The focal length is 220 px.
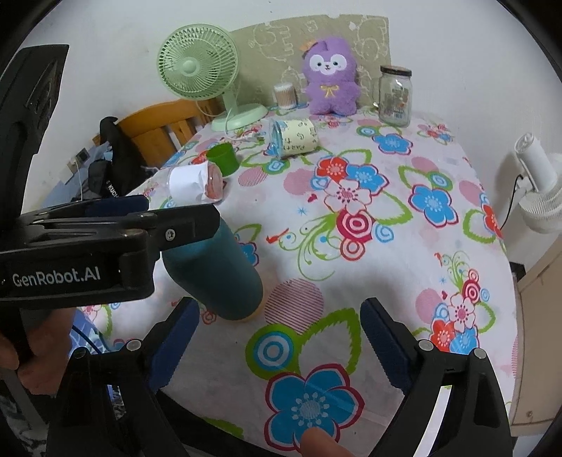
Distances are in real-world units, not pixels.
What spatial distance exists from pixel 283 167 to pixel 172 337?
32.4 centimetres

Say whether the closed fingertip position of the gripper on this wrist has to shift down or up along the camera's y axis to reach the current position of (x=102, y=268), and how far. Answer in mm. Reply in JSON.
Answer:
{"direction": "up", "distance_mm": 27}

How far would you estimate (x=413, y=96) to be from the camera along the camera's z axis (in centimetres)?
41.5

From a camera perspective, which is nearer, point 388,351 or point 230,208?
point 388,351

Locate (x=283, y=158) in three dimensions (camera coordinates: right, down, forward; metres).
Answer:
(0.007, -0.147, 0.371)

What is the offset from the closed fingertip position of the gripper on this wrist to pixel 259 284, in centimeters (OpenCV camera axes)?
(-2.0, 0.6, 7.3)

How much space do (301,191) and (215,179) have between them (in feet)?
0.424

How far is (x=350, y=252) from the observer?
229 mm

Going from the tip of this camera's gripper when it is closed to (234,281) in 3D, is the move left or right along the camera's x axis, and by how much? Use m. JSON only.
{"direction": "left", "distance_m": 0.035}

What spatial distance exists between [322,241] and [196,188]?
0.189 metres

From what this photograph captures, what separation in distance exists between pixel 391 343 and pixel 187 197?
0.307 meters

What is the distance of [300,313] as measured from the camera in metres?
0.201

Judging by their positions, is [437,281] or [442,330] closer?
[442,330]

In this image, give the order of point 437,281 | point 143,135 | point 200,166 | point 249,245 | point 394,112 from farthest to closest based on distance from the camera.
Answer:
point 143,135 → point 394,112 → point 200,166 → point 249,245 → point 437,281

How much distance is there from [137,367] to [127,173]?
1074mm

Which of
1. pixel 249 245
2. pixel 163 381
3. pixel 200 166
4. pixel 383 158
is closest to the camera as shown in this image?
pixel 163 381

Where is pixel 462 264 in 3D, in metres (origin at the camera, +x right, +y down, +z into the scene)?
(0.215, 0.028, 0.185)

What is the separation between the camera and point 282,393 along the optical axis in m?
0.156

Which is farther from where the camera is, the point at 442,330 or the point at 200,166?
the point at 200,166

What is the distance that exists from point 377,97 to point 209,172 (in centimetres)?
51.1

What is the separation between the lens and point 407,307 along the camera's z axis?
0.585 ft

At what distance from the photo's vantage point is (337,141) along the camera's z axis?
0.381 metres

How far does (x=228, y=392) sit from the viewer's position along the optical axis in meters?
0.163

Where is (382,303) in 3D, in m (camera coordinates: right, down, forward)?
(0.101, 0.061, 0.188)

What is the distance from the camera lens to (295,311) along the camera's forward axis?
203 mm

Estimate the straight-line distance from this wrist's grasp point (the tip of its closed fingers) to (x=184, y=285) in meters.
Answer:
0.068

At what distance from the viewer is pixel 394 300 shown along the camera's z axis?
0.612 ft
